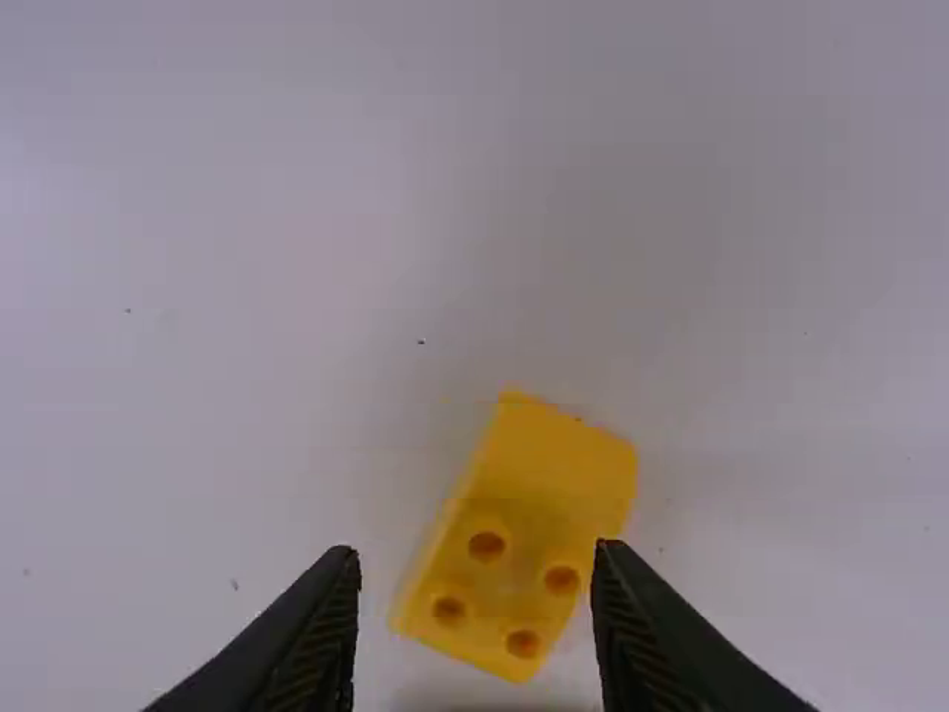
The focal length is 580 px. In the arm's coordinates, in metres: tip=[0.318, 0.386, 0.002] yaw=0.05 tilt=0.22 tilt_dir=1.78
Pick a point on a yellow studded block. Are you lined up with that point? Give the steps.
Yellow studded block: pixel (515, 540)
Where the gripper would land: (483, 524)
Error right in the picture ≈ 0.006 m
Error up in the picture ≈ -0.003 m
Picture right, in the arm's axes = (cos(yaw), sin(yaw)) = (cos(0.05), sin(0.05)) = (0.999, 0.050)
Picture up, in the arm's axes = (-sin(yaw), cos(yaw)) = (-0.050, 0.999)
Move = error right × picture right + error up × picture up = 0.006 × (0.999, 0.050) + (-0.003) × (-0.050, 0.999) = (0.006, -0.003) m
New position = tip + move = (0.318, 0.386) + (0.006, -0.003) = (0.324, 0.383) m
Length of the move = √(0.006² + (-0.003)²) = 0.007 m
Lined up (within 0.02 m)? 0.007 < 0.02, so yes
